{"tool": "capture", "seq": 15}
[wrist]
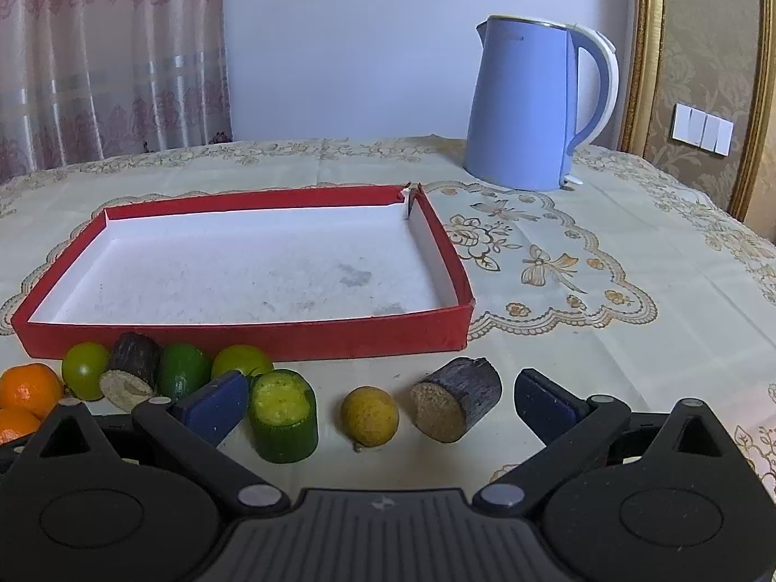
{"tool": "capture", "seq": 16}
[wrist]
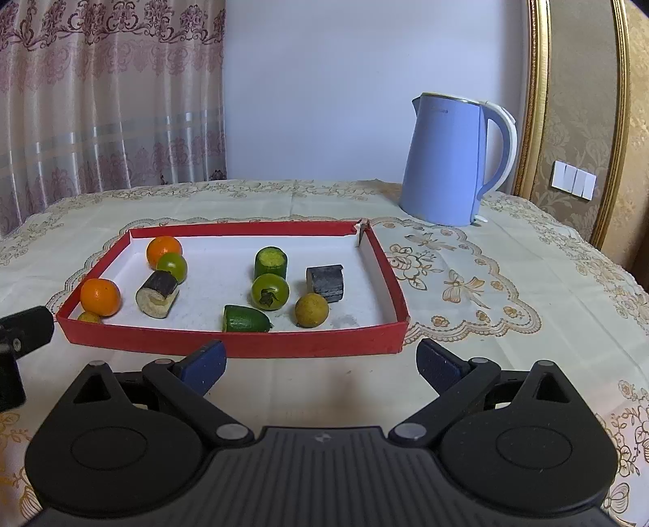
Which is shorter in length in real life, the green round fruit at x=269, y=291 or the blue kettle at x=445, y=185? green round fruit
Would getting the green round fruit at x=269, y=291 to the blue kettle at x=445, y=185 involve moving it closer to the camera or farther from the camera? farther
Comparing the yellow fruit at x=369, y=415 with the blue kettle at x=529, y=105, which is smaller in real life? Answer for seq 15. yellow fruit
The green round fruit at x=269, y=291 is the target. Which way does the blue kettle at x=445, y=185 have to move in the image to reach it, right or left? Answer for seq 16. left
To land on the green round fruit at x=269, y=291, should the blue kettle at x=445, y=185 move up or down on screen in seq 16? down
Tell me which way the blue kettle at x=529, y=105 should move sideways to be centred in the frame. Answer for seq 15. left
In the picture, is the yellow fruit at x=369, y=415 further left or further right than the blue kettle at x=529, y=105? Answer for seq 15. left
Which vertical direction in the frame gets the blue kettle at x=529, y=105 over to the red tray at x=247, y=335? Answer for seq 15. down
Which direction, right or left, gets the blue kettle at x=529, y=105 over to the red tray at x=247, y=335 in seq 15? left
